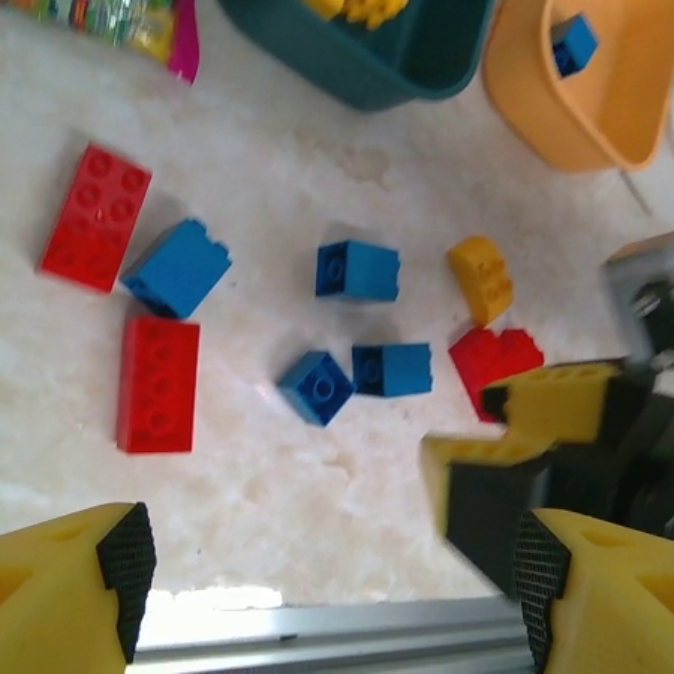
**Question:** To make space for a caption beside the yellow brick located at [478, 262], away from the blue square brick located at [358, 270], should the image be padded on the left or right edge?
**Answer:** right

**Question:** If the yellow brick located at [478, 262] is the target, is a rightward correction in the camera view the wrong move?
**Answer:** no

